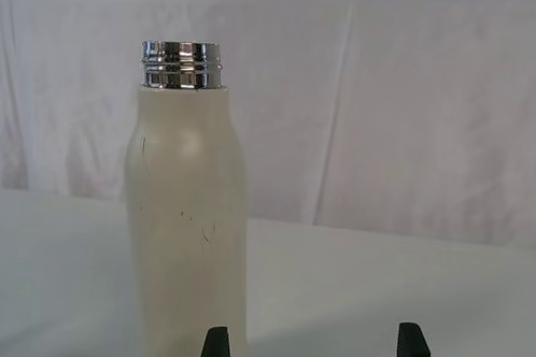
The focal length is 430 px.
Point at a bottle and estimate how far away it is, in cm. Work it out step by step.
Pixel: (184, 154)
Edge pixels: (130, 231), (244, 226)
Apparent size = √((244 − 130)² + (231 − 226)²) = 114 px
Real size ≈ 5.9 cm
Distance = focal length × real size ÷ apparent size = 430 × 5.9 ÷ 114 = 22.3 cm
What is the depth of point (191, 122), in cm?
20.5
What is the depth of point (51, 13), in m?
0.637
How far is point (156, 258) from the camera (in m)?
0.217
